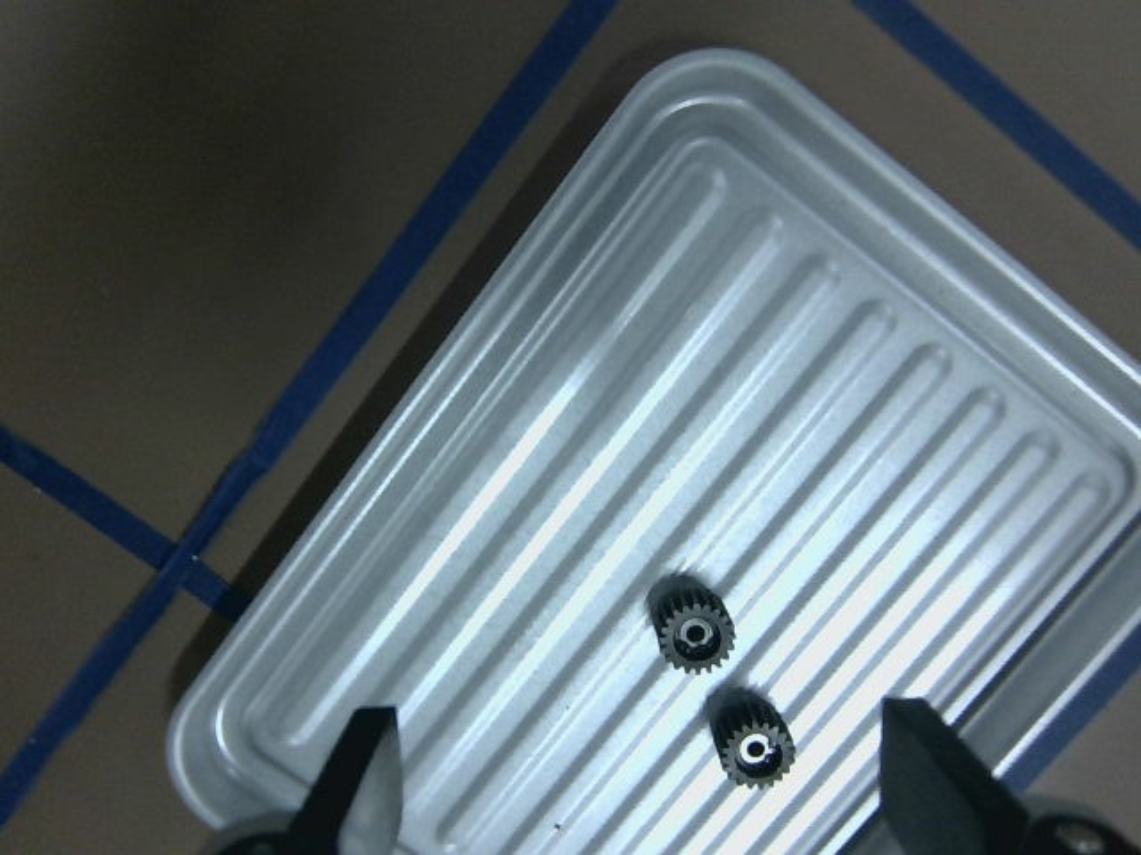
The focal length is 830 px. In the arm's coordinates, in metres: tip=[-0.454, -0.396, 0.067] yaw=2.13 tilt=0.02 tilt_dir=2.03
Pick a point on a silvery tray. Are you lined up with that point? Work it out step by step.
Silvery tray: pixel (533, 446)
Spot straight below the gripper: (611, 596)
Offset right in the image ~ -0.021 m
Offset up in the image ~ 0.045 m
Image right, in the arm's axes = (cos(yaw), sin(yaw)) = (cos(2.13), sin(2.13)) = (-0.531, 0.848)
Image up, in the arm's axes = (-sin(yaw), cos(yaw)) = (-0.848, -0.531)
Move = offset right * image right + offset up * image up = -0.021 * (-0.531, 0.848) + 0.045 * (-0.848, -0.531) = (-0.027, -0.042) m
Target = tip + move = (-0.454, -0.396) + (-0.027, -0.042) = (-0.481, -0.438) m
Length of the move = sqrt((-0.027)**2 + (-0.042)**2) = 0.050 m
Lined up (within 0.02 m)? 0.050 >= 0.02, so no
